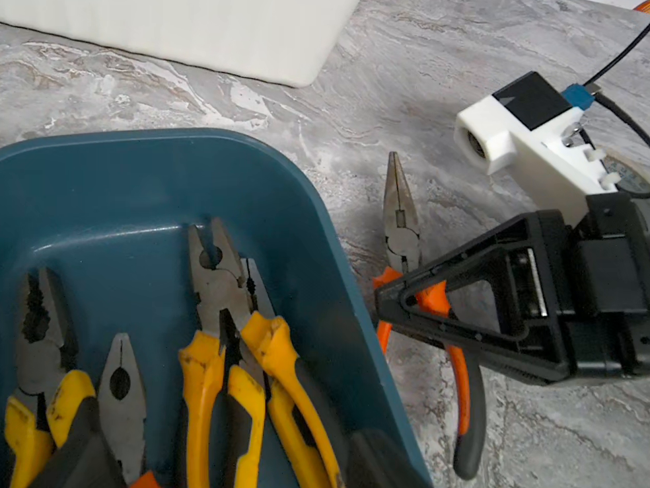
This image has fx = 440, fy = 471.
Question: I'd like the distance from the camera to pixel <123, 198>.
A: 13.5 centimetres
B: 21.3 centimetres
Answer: B

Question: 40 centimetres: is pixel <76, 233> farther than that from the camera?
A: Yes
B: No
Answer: B

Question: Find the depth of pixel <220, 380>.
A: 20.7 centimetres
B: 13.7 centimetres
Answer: A

